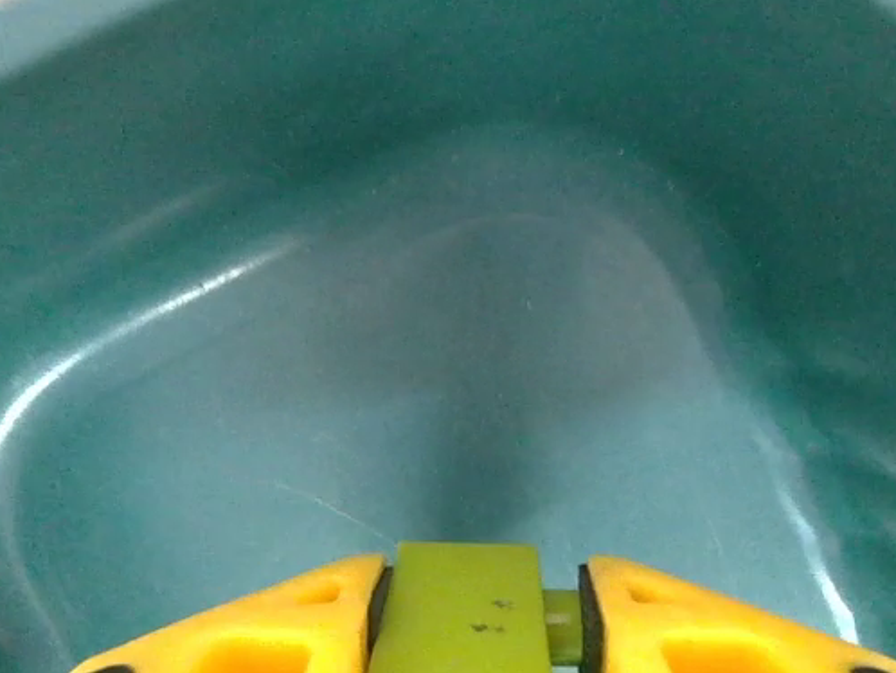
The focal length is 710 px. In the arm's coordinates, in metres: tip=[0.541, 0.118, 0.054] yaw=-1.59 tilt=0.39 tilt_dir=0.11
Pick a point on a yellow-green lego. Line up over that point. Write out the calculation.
Yellow-green lego: at (454, 655)
Going straight down, the gripper lands at: (490, 589)
Offset right in the picture ≈ -0.003 m
Offset up in the picture ≈ 0.000 m
Picture right, in the arm's axes = (cos(yaw), sin(yaw)) = (cos(-1.59), sin(-1.59)) = (-0.019, -1.000)
Picture up, in the arm's axes = (-sin(yaw), cos(yaw)) = (1.000, -0.019)
Move = offset right × picture right + offset up × picture up = -0.003 × (-0.019, -1.000) + 0.000 × (1.000, -0.019) = (0.000, 0.003) m
New position = tip + move = (0.541, 0.118) + (0.000, 0.003) = (0.541, 0.121) m
Length of the move = √(0.000² + 0.003²) = 0.003 m
Lined up to begin with (within 0.02 m)? 0.003 < 0.02, so yes
